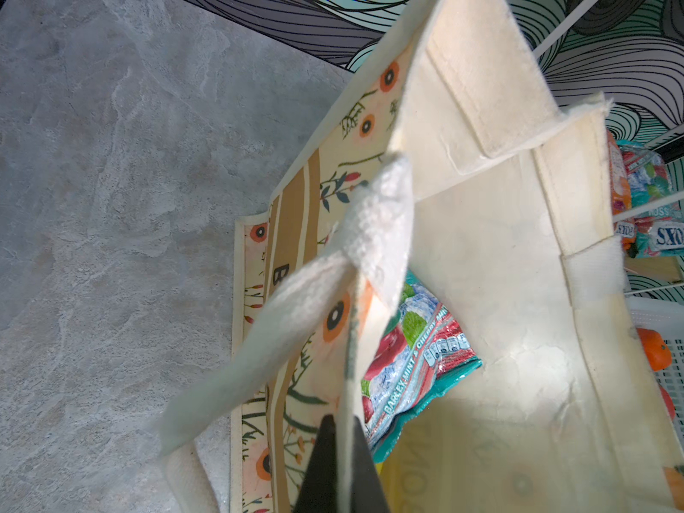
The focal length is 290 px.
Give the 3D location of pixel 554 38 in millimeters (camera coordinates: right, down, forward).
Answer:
(343, -330, 480)

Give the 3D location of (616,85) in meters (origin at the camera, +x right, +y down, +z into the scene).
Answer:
(0.516, -0.300, 0.559)

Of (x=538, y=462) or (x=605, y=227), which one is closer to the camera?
(x=605, y=227)

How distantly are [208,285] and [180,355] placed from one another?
70 millimetres

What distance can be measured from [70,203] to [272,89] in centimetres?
28.1

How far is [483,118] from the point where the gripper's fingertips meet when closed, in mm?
143

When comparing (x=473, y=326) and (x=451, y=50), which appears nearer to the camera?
(x=451, y=50)

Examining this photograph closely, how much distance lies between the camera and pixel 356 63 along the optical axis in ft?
1.69

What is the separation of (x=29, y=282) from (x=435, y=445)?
0.39 m

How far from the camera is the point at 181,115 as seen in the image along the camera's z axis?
35.3 centimetres

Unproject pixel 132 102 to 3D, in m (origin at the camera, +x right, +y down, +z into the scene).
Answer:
(-0.244, -0.167, 0.333)

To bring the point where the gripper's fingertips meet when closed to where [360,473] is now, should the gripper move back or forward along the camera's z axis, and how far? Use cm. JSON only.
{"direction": "back", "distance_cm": 2.7}

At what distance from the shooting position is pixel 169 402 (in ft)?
0.84

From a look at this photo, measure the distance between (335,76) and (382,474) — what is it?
515 millimetres

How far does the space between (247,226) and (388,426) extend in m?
0.25

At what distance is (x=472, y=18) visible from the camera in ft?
0.36

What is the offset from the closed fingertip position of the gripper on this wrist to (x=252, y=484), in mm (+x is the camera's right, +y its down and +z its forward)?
(-84, 152, 177)

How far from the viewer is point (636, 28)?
46.8 centimetres

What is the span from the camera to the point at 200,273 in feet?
1.01

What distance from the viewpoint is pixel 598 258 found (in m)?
0.18

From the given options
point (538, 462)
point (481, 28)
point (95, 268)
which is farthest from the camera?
point (95, 268)

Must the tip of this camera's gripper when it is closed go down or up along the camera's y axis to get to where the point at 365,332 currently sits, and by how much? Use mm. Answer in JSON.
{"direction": "up", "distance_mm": 33}

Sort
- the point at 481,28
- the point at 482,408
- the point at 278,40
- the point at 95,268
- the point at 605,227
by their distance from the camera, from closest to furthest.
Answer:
the point at 481,28, the point at 605,227, the point at 482,408, the point at 95,268, the point at 278,40

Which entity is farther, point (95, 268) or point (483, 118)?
point (95, 268)

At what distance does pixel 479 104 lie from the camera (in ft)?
0.45

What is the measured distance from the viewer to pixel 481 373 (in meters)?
0.24

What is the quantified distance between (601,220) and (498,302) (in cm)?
8.0
